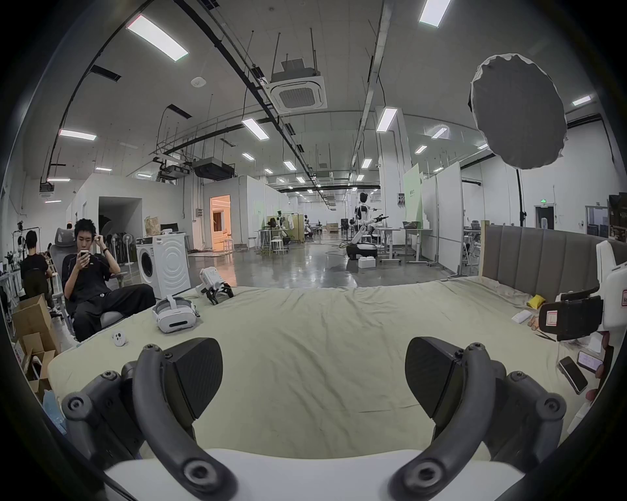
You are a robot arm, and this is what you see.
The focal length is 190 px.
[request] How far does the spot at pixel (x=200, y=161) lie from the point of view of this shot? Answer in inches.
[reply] 209.8 in
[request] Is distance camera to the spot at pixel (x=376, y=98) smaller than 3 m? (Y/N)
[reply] N
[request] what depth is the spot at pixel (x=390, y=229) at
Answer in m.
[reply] 3.695 m
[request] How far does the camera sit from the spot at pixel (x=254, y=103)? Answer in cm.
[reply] 392.8 cm
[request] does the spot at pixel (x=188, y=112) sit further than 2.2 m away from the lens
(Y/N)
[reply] Y
